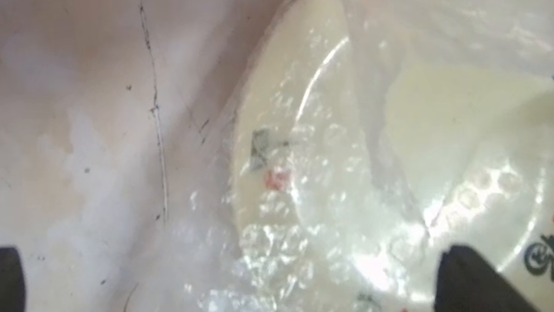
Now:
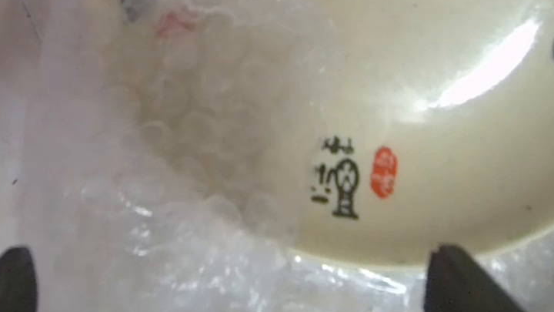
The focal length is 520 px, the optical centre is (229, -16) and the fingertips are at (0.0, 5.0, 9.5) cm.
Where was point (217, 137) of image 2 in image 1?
[286, 276]
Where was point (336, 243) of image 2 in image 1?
out of view
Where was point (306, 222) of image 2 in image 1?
out of view
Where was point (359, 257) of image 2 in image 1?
out of view
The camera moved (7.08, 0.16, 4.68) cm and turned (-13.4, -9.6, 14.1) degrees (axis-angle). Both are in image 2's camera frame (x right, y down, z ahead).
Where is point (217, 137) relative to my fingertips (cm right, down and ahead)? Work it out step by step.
Same point in image 1: (286, 276)
Lens distortion: small
Corrected for the turn = (286, 276) rotated by (13.4, 9.6, -14.1) degrees = (419, 111)
Parallax in x = 419 - 217 = 202 px
Pixels from centre = 419 - 229 = 190 px
Depth = (focal length * move right - pixels from centre * move ahead) / parallax = (520 * 7.08 - 190 * 4.68) / 202 = (3681.6 - 889.2) / 202 = 2792.4 / 202 = 13.8 cm
Right of the camera ~ -0.3 cm
Down from the camera ~ 3.8 cm
From the fingertips = (right, down, depth) - fingertips = (-0.3, 3.8, 13.8) - (0.0, 5.0, 9.5) = (-0.3, -1.2, 4.3) cm
Between the fingers? no
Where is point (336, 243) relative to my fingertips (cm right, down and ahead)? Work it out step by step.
Same point in image 1: out of view, so can't triangulate
Estimated depth ~ 13.9 cm
Right of the camera ~ 2.9 cm
Down from the camera ~ 6.5 cm
From the fingertips = (right, down, depth) - fingertips = (2.9, 6.5, 13.9) - (0.0, 5.0, 9.5) = (2.9, 1.5, 4.4) cm
Between the fingers? no
